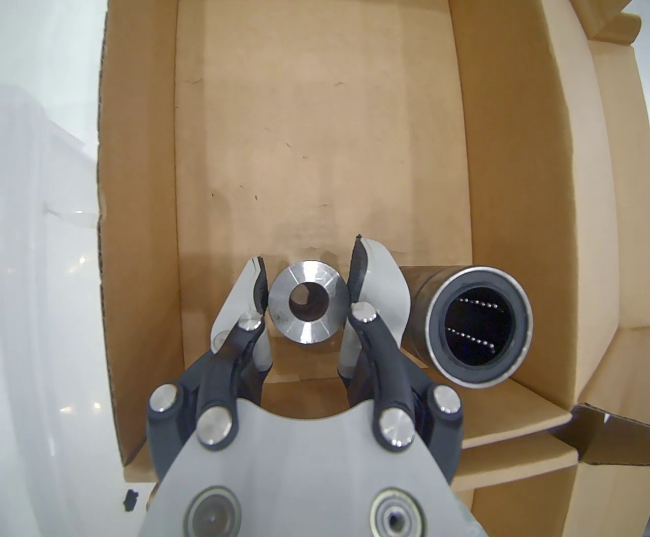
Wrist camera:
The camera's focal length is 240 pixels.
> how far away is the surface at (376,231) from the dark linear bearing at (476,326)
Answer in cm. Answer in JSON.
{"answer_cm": 8.1}
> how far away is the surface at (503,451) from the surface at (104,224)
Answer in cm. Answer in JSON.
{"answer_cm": 21.2}
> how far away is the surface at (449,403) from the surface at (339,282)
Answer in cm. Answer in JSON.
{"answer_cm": 6.5}
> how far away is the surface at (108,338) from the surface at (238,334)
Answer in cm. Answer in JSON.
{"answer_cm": 5.1}
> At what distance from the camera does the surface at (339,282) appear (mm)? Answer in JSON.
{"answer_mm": 117}
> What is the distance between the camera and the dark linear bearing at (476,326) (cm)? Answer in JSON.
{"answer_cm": 11.7}
